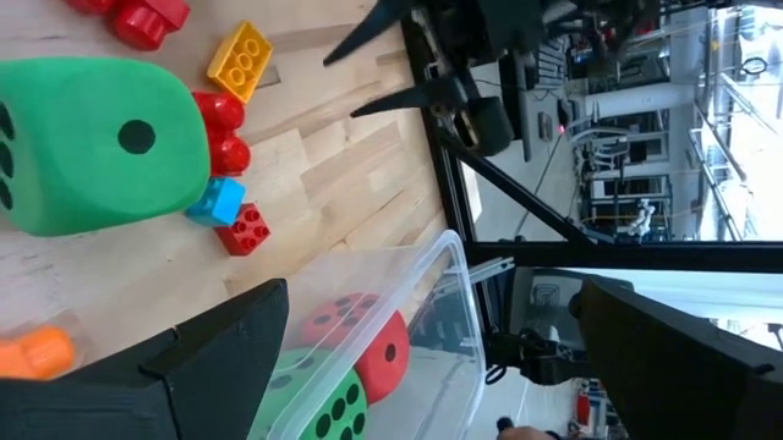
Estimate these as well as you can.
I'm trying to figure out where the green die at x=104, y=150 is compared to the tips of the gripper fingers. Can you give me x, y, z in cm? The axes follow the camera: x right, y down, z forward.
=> [-14.3, -5.2, 7.0]
